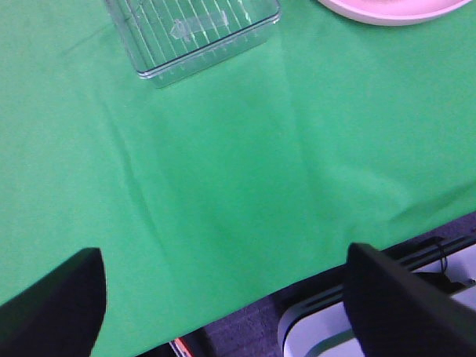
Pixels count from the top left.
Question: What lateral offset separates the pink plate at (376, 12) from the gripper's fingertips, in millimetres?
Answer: 144 mm right.

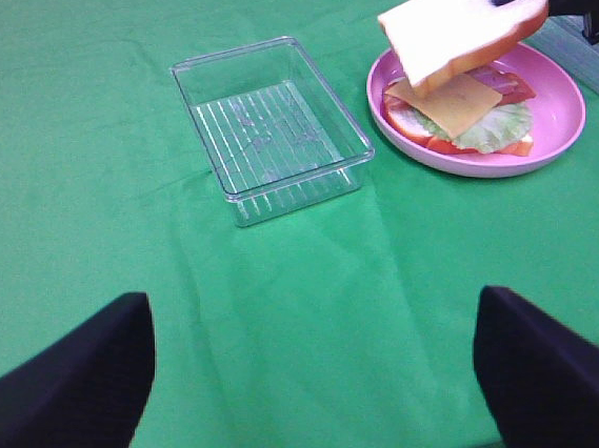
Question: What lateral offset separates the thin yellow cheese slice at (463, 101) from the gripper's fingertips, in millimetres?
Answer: 151 mm right.

